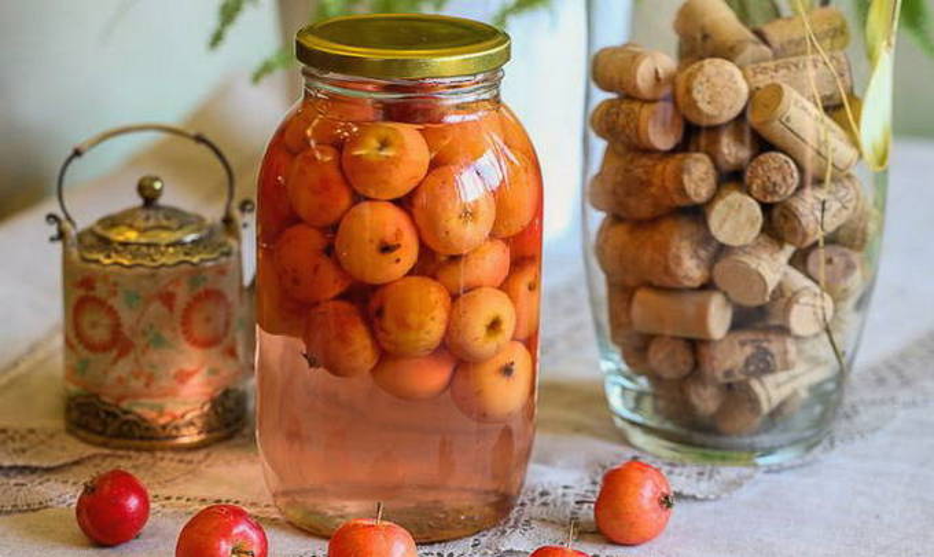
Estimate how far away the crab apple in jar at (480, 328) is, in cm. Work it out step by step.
Edges: (480, 287), (480, 361)
Actual size: about 3.0 cm
Size in pixels = 361 - 287 = 74 px
Focal length: about 2220 px
Distance = focal length * actual size / size in pixels = 2220 * 3.0 / 74 = 90.0 cm
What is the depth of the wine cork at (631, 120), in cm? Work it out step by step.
Edges: (589, 120), (684, 129)
Actual size: about 4.3 cm
Size in pixels = sqrt((684 - 589)^2 + (129 - 120)^2) = 95 px
Distance = focal length * actual size / size in pixels = 2220 * 4.3 / 95 = 100.5 cm
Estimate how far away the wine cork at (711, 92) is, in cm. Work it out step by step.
Edges: (673, 92), (749, 92)
Actual size: about 3.3 cm
Size in pixels = 749 - 673 = 76 px
Distance = focal length * actual size / size in pixels = 2220 * 3.3 / 76 = 96.4 cm
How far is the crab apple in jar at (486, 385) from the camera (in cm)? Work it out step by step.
Edges: (451, 381), (533, 381)
Actual size: about 3.5 cm
Size in pixels = 533 - 451 = 82 px
Distance = focal length * actual size / size in pixels = 2220 * 3.5 / 82 = 94.8 cm
